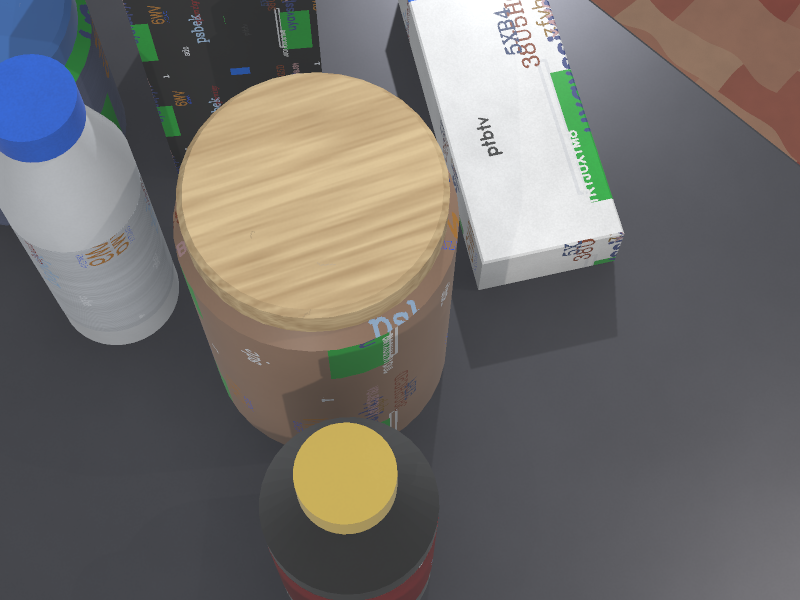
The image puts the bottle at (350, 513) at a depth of 38.4 cm.
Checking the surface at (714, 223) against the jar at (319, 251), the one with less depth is the jar at (319, 251).
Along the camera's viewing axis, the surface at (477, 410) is 52.4 cm out.
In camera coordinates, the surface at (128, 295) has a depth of 49.5 cm.
